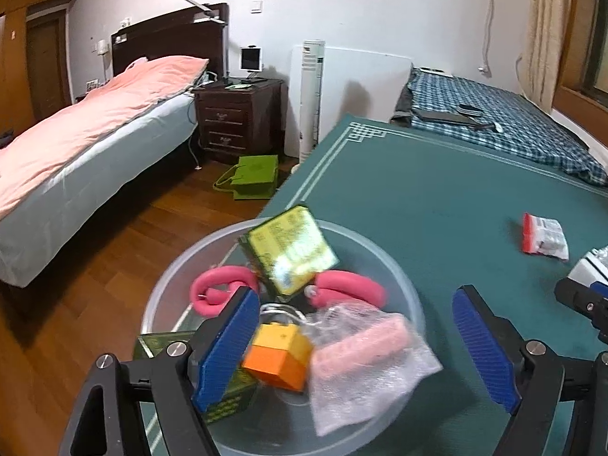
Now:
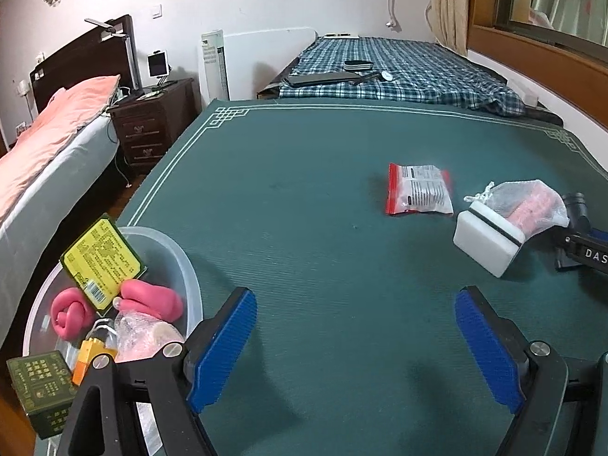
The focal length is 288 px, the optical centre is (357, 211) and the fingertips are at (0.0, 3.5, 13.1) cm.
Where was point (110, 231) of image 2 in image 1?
[307, 219]
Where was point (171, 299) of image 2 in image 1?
[384, 296]
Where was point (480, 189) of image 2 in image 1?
[591, 246]
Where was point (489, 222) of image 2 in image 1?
[600, 271]
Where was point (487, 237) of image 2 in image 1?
[598, 281]
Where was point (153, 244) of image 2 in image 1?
[345, 240]
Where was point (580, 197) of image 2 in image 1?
out of view
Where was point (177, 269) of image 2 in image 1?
[384, 269]
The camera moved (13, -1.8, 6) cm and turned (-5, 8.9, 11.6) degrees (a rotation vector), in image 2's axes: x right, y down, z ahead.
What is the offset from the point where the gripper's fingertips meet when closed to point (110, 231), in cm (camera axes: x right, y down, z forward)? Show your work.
Same point in image 1: (307, 219)
Lens distortion: too large to triangulate
Depth by eye ≈ 17.7 cm
Right of the camera ≈ -21.1 cm
Down from the camera ≈ 1.7 cm
From the fingertips = (right, down, depth) - fingertips = (-21.1, 1.7, 17.7) - (0.0, 3.5, 13.1) = (-21.1, -1.8, 4.6) cm
Between the fingers? no
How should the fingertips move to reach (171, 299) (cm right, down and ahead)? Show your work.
Same point in image 1: (384, 296)
Lens distortion: too large to triangulate
Depth by eye ≈ 16.8 cm
Right of the camera ≈ -13.4 cm
Down from the camera ≈ 6.3 cm
From the fingertips = (right, down, depth) - fingertips = (-13.4, 6.3, 16.8) - (0.0, 3.5, 13.1) = (-13.4, 2.8, 3.7) cm
Between the fingers? no
